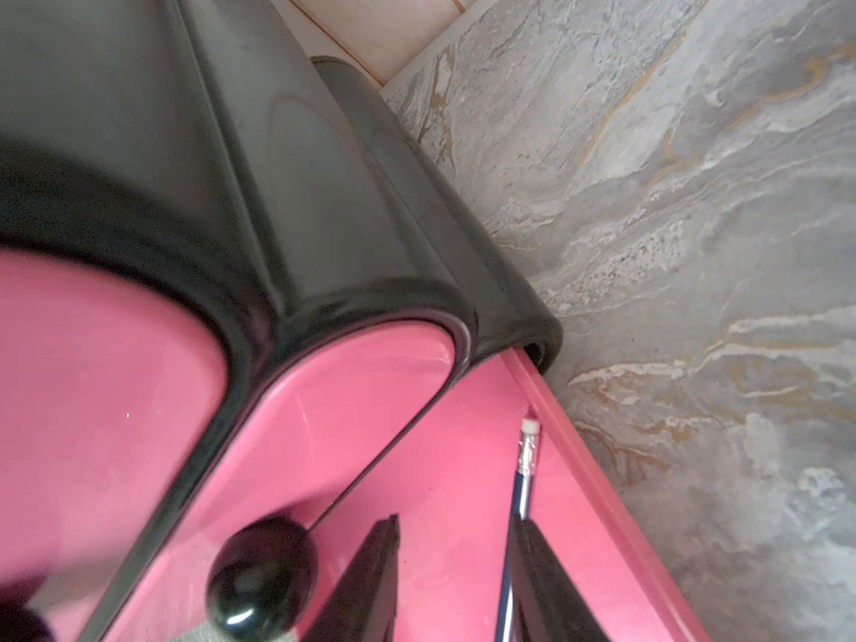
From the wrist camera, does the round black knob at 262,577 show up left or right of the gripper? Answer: Left.
